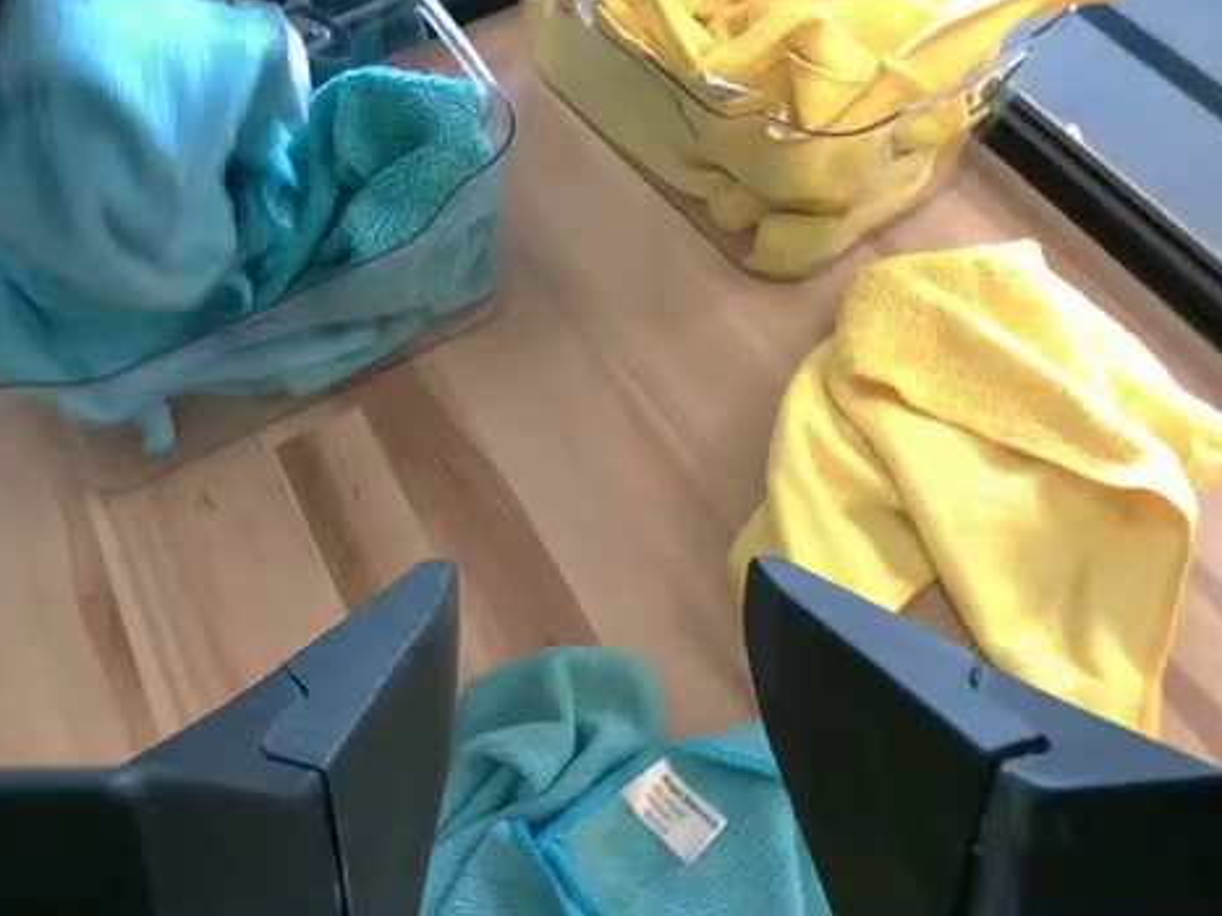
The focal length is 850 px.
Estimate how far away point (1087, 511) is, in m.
0.337
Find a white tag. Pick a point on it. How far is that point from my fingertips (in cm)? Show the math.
Where the fingertips would meet: pixel (618, 593), depth ≈ 10.9 cm
White tag: pixel (660, 799), depth ≈ 30.0 cm
Ahead = object depth − fingertip depth = 30.0 − 10.9 = 19.1 cm
Right of the fingertips ≈ 3.3 cm
Down from the fingertips ≈ 10.6 cm
Distance = √(ahead² + right² + down²) = √(19.1² + 3.3² + 10.6²) = 22.1 cm
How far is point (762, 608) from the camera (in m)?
0.101
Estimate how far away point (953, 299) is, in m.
0.380
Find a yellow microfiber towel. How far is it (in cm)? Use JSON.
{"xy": [998, 448], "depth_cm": 35.4}
